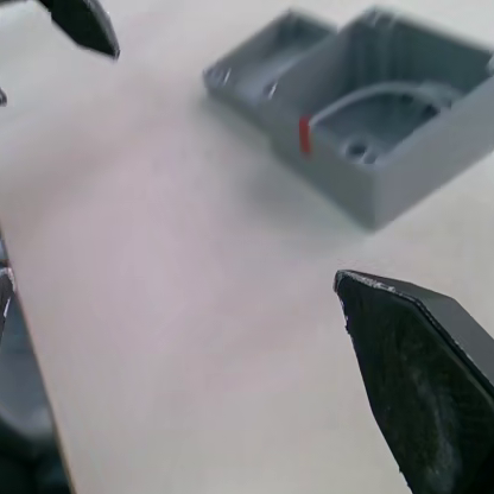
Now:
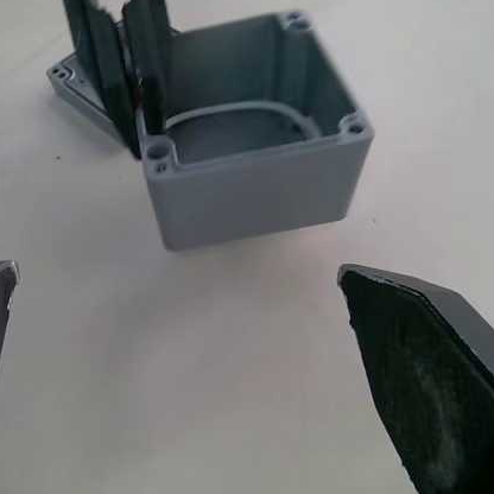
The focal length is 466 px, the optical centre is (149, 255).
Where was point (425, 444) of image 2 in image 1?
on the gripper
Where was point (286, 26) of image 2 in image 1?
moved
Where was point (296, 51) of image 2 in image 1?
moved
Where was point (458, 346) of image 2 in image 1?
on the gripper
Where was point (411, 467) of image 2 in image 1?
on the gripper
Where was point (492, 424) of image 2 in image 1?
on the gripper
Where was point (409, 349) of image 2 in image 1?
on the gripper
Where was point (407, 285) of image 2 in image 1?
on the gripper
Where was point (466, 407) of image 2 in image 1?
on the gripper
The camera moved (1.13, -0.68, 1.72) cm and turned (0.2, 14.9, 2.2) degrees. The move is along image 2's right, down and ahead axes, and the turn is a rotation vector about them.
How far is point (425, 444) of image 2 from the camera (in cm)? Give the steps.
Same point in image 1: it moves with the camera, so can't triangulate
Depth: about 7.2 cm
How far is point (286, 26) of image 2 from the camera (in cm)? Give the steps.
Same point in image 1: it moved, so can't triangulate
Depth: about 17.3 cm
